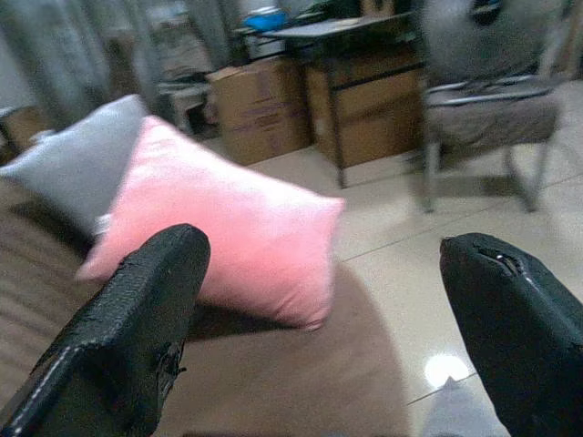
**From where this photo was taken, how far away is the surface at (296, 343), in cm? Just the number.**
58.1

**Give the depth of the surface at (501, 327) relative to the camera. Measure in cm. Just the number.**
7.9

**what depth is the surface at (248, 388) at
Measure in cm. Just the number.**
53.8

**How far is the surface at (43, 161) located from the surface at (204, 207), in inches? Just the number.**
11.0

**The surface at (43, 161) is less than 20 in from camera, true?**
No

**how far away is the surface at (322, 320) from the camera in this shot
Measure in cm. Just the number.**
60.0

